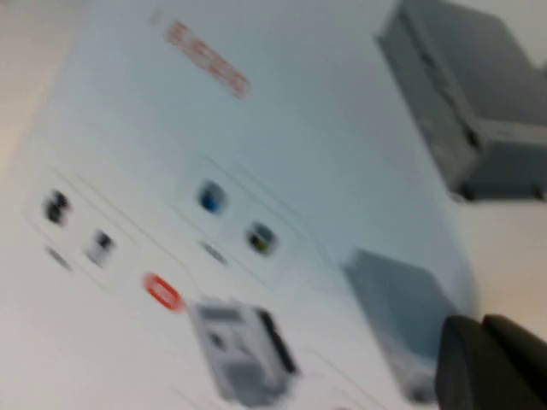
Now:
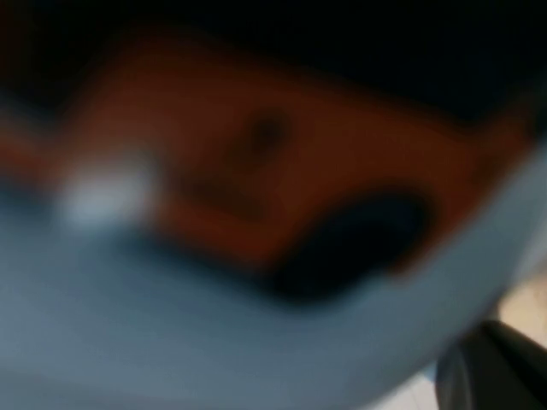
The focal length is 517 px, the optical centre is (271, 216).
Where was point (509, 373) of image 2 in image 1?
on the gripper
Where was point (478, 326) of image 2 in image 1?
on the gripper
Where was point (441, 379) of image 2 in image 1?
on the gripper
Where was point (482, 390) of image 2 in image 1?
on the gripper
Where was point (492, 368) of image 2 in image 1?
on the gripper
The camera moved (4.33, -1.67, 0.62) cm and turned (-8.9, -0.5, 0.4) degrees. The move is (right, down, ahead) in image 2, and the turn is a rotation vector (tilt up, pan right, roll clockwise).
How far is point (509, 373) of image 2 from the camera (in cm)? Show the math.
Match in image 1: it moves with the camera, so can't triangulate
Depth by eye ≈ 8.9 cm
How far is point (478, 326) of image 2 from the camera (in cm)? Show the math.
Match in image 1: it moves with the camera, so can't triangulate
Depth by eye ≈ 10.9 cm
